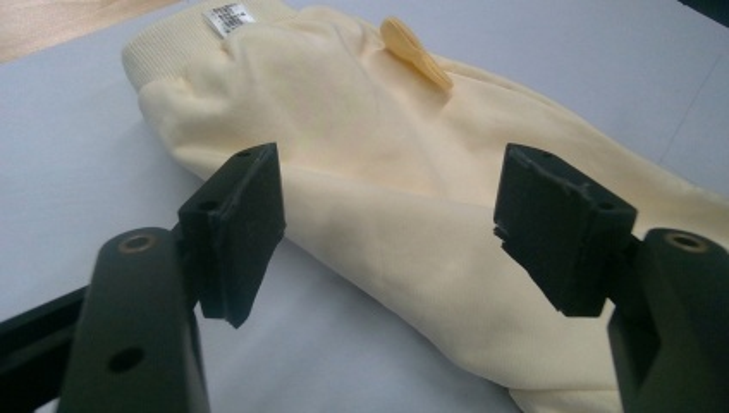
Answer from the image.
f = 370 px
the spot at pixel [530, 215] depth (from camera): 96 mm
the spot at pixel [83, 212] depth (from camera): 164 mm
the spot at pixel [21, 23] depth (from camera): 234 mm
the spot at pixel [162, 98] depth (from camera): 165 mm
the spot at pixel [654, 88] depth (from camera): 292 mm
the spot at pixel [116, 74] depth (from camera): 207 mm
